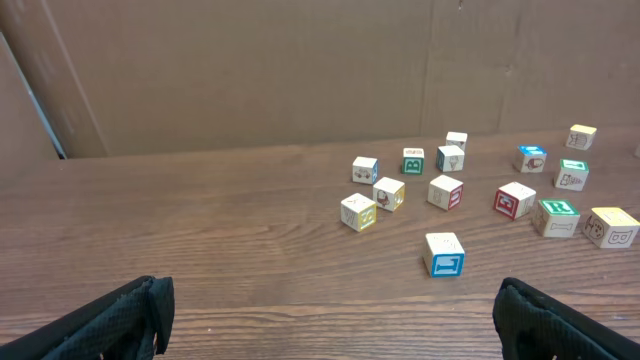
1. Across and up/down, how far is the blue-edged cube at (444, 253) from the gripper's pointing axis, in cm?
right: 12, down: 12
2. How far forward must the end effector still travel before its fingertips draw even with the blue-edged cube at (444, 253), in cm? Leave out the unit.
17
